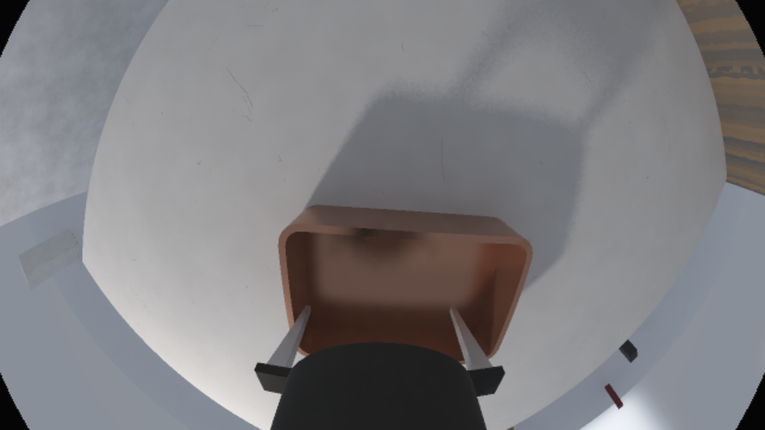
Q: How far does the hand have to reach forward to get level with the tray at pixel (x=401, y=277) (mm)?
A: ~41 mm
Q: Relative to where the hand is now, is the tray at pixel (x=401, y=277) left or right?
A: right
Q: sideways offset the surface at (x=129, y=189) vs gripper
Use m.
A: left 0.268 m
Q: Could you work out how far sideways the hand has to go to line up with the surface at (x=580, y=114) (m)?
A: right 0.165 m
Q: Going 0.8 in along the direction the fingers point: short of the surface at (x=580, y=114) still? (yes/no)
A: yes
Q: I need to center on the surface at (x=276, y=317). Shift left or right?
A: left
